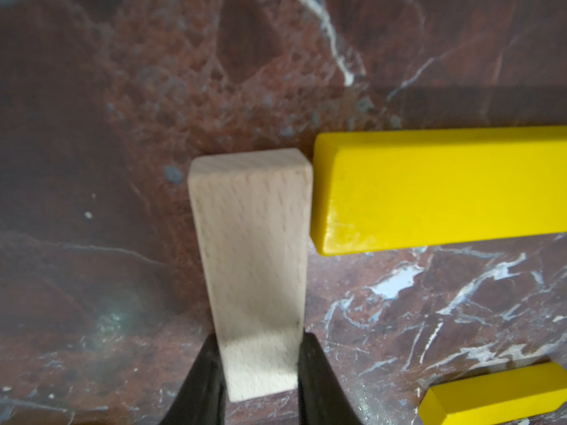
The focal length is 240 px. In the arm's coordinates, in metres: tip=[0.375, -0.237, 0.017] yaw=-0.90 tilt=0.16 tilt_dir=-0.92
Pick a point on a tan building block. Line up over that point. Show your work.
Tan building block: at (251, 258)
Spot straight below the gripper: (262, 346)
Offset right in the image ≈ -0.005 m
Offset up in the image ≈ 0.049 m
Image right, in the arm's axes = (cos(yaw), sin(yaw)) = (cos(-0.90), sin(-0.90)) = (0.622, -0.783)
Image up, in the arm's axes = (-sin(yaw), cos(yaw)) = (0.783, 0.622)
Move = offset right × image right + offset up × image up = -0.005 × (0.622, -0.783) + 0.049 × (0.783, 0.622) = (0.035, 0.034) m
New position = tip + move = (0.375, -0.237) + (0.035, 0.034) = (0.410, -0.203) m
Distance to move = √(0.035² + 0.034²) = 0.049 m
Lined up before moving (within 0.02 m)? 0.049 ≥ 0.02, so no
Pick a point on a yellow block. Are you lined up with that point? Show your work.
Yellow block: at (438, 191)
Spot straight below the gripper: (262, 346)
Offset right in the image ≈ 0.045 m
Offset up in the image ≈ 0.064 m
Image right, in the arm's axes = (cos(yaw), sin(yaw)) = (cos(-0.90), sin(-0.90)) = (0.622, -0.783)
Image up, in the arm's axes = (-sin(yaw), cos(yaw)) = (0.783, 0.622)
Move = offset right × image right + offset up × image up = 0.045 × (0.622, -0.783) + 0.064 × (0.783, 0.622) = (0.078, 0.005) m
New position = tip + move = (0.375, -0.237) + (0.078, 0.005) = (0.453, -0.232) m
Distance to move = √(0.078² + 0.005²) = 0.078 m
Lined up (within 0.02 m)? 0.078 ≥ 0.02, so no
